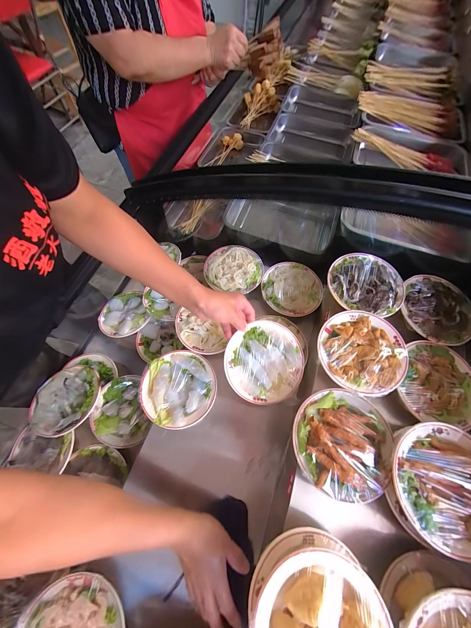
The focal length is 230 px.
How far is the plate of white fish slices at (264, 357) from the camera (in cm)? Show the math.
Endpoints: (264, 319), (264, 405)
Physical span ≈ 16.6 cm
Span in pixels = 405 - 319 = 86 px
Distance = focal length × physical span / span in pixels = 230 × 16.6 / 86 = 44.4 cm
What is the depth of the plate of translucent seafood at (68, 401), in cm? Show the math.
Endpoints: (95, 370), (34, 432)
Physical span ≈ 19.6 cm
Span in pixels = √((95 - 34)² + (432 - 370)²) = 87 px
Distance = focal length × physical span / span in pixels = 230 × 19.6 / 87 = 51.8 cm
